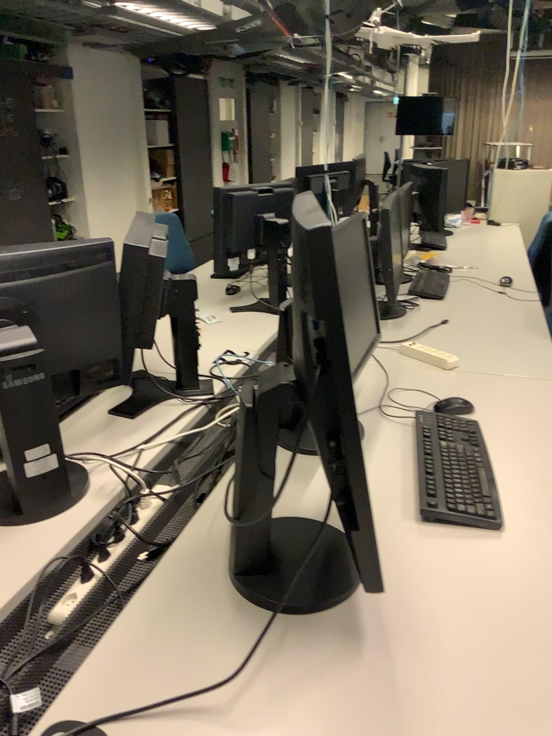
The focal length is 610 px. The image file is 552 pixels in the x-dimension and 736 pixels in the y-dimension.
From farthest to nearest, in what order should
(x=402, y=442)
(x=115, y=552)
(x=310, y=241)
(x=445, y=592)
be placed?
(x=402, y=442), (x=115, y=552), (x=445, y=592), (x=310, y=241)

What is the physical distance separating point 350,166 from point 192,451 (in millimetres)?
2731

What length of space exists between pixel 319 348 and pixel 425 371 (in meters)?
1.22

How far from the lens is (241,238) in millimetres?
2555

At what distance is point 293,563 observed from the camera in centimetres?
108

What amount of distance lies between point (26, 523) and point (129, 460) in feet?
0.93

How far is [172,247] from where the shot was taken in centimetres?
173

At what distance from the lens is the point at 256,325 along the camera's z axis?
244cm

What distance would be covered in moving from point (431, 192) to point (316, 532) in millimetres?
3267

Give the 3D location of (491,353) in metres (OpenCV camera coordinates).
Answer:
(0.75, -0.02, 2.12)

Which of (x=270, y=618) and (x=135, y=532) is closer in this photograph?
(x=270, y=618)

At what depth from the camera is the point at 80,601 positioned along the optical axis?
1.09 meters

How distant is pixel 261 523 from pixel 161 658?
26 cm

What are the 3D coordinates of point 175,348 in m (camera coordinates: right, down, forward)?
(-0.29, -0.03, 1.76)

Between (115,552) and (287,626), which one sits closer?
(287,626)

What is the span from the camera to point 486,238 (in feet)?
13.3

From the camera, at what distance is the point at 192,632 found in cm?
96

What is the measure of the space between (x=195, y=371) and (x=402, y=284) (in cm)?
135

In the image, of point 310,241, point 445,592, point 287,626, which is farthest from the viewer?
point 445,592

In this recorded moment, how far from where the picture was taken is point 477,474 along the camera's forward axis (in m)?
1.34

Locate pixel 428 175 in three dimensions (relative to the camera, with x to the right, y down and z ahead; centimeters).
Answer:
(96, -116, 383)

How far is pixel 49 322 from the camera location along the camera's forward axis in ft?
4.23

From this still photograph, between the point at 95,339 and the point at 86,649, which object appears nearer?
the point at 86,649
